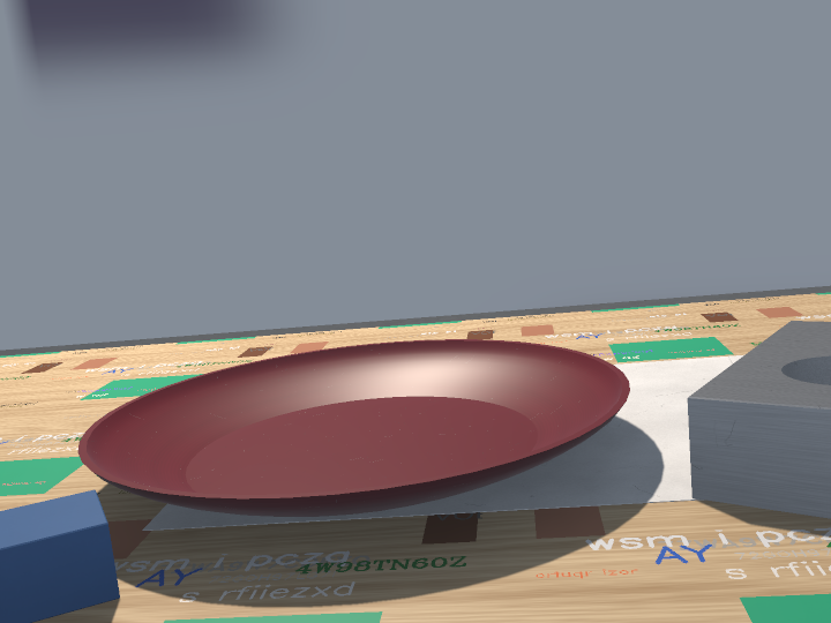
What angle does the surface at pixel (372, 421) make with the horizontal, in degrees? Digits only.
0
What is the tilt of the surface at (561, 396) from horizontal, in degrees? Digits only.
26
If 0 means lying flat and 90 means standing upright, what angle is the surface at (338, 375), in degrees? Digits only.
28
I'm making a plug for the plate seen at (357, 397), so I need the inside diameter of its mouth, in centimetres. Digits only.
22.6
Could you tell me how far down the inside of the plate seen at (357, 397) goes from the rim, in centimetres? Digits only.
2.1
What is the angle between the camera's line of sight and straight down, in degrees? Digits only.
80
